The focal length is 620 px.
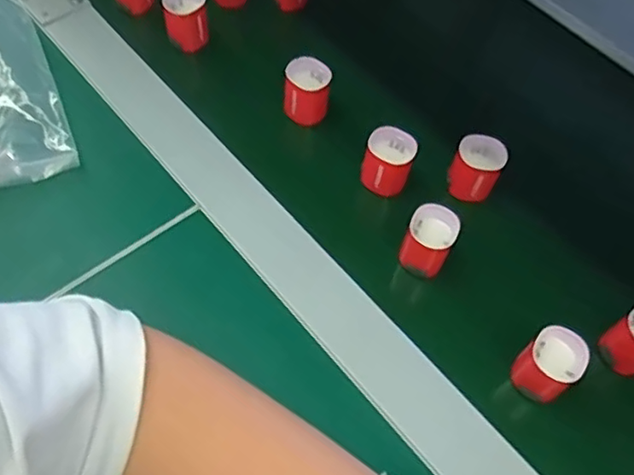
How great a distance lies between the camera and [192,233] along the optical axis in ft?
1.245

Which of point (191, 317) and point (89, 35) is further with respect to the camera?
point (89, 35)

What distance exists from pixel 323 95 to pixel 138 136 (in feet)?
0.413

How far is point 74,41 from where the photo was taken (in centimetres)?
43.7

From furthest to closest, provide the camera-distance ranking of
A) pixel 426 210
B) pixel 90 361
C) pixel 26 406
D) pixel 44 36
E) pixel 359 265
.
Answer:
pixel 359 265, pixel 44 36, pixel 426 210, pixel 90 361, pixel 26 406

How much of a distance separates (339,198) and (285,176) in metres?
0.056

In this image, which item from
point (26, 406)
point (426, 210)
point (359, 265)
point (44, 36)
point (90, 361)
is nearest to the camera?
point (26, 406)

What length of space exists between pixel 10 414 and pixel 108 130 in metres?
0.232

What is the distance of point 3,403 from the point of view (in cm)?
19.9

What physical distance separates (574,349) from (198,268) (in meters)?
0.224

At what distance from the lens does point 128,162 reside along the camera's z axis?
0.390m

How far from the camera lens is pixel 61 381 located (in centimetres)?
22.0

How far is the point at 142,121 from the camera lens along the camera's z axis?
0.398m

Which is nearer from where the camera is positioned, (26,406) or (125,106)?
(26,406)

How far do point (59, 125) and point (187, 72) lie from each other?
0.423 feet

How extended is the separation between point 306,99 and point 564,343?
222 millimetres

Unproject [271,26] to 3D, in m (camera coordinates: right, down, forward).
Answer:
(-0.038, -0.179, 0.523)

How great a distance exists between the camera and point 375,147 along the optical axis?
0.396 meters

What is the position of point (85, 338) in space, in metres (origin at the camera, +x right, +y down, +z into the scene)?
(-0.093, 0.041, 0.247)

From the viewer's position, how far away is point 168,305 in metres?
0.384

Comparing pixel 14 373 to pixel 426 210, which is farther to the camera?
pixel 426 210

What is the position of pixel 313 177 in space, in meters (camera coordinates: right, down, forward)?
(-0.003, -0.055, 0.566)

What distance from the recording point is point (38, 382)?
0.699 feet
